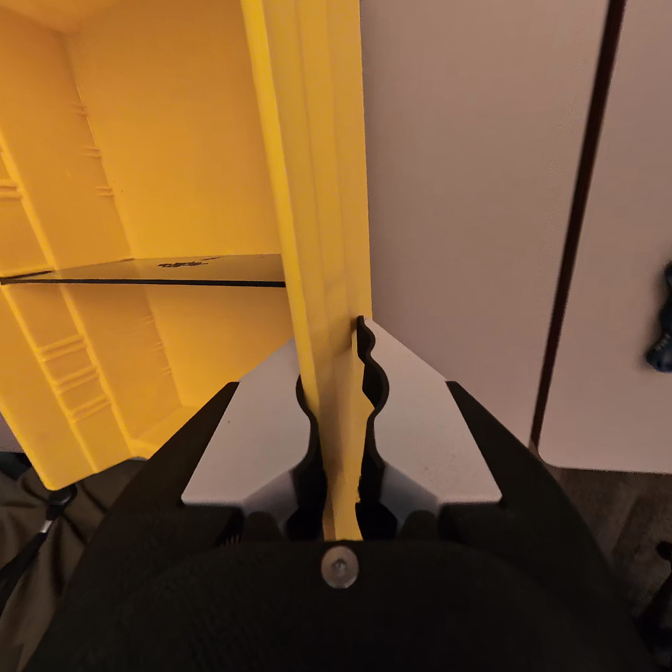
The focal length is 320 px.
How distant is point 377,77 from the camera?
177 mm

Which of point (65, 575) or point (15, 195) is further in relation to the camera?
point (65, 575)

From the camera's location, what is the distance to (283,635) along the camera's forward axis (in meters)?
0.042

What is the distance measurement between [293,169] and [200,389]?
0.639 ft

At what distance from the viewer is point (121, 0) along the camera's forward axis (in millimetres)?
160

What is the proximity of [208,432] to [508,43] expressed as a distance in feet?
0.725

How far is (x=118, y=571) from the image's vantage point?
5.3 cm

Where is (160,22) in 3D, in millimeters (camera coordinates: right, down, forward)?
(-82, -146, 156)

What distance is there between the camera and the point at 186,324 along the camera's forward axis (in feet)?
0.708

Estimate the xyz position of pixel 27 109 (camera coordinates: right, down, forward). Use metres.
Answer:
(-0.161, -0.118, 0.174)

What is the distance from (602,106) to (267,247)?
0.211 metres

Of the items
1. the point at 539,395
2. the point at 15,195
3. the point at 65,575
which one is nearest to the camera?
the point at 15,195

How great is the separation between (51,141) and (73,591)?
22.9cm

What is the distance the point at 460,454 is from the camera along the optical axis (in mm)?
70

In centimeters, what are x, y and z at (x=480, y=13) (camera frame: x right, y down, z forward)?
(7.1, -15.6, 15.7)

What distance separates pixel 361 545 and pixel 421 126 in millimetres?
206

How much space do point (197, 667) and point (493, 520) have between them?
52 millimetres

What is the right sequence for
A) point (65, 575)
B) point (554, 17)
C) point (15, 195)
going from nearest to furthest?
point (554, 17), point (15, 195), point (65, 575)

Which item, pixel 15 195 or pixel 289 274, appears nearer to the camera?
pixel 289 274

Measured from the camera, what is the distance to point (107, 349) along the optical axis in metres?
0.212

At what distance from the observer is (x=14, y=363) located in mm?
182

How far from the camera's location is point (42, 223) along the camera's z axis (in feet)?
0.610

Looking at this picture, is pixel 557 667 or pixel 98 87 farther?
pixel 98 87
